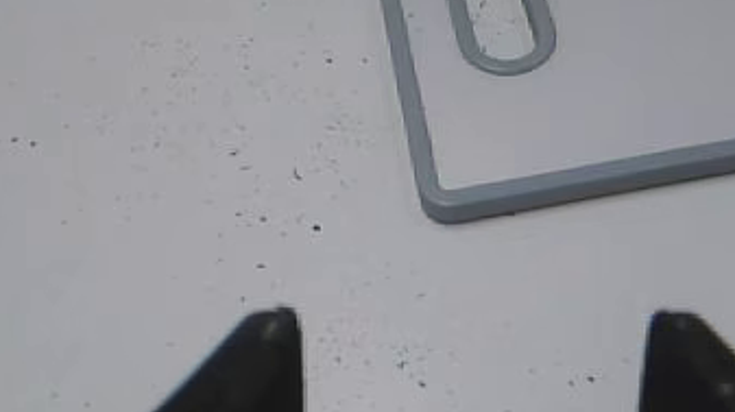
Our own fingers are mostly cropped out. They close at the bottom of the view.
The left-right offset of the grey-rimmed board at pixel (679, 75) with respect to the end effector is 8.5 cm to the right.
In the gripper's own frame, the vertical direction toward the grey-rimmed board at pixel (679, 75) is down.
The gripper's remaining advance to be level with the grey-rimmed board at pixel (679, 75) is 29.8 cm.
